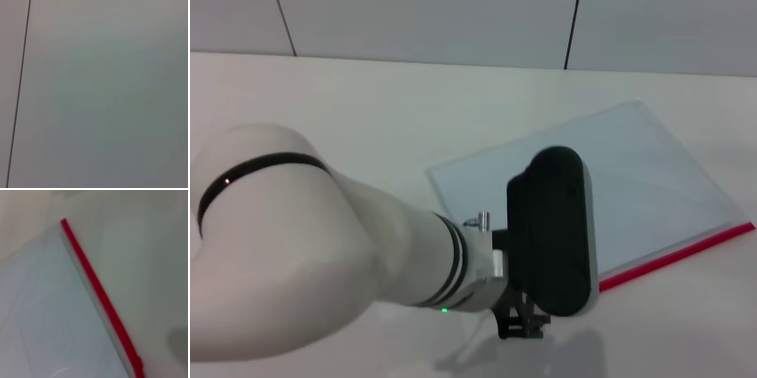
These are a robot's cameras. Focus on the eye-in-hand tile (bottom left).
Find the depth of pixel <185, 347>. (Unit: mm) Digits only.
242

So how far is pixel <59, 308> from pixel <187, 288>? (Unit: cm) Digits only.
16.1

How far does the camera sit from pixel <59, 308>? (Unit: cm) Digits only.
32.0

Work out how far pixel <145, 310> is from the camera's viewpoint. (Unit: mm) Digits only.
270

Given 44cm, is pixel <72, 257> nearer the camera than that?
Yes.

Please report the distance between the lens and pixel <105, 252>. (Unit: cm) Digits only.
32.3

